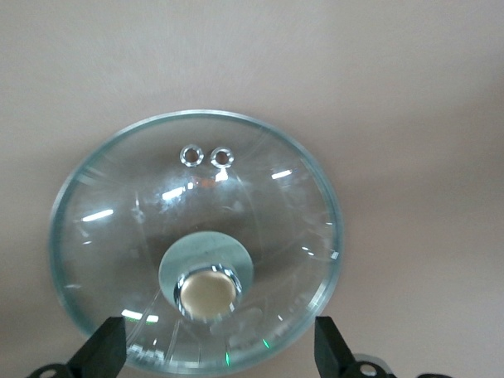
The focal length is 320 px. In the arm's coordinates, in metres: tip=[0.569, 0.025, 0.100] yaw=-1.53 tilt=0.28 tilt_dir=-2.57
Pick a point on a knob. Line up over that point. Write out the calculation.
Knob: at (210, 295)
Going straight down, the gripper lands at: (214, 271)
Offset right in the image ~ -0.004 m
Offset up in the image ~ -0.016 m
Image right, in the arm's axes = (cos(yaw), sin(yaw)) = (cos(-1.53), sin(-1.53)) = (0.041, -0.999)
Image up, in the arm's axes = (-sin(yaw), cos(yaw)) = (0.999, 0.041)
Move = offset right * image right + offset up * image up = -0.004 * (0.041, -0.999) + (-0.016) * (0.999, 0.041) = (-0.016, 0.003) m
Goal = tip + move = (0.569, 0.025) + (-0.016, 0.003) = (0.553, 0.028) m
Length of the move = sqrt((-0.016)**2 + 0.003**2) = 0.016 m
Lined up already (within 0.02 m)? 0.016 < 0.02, so yes
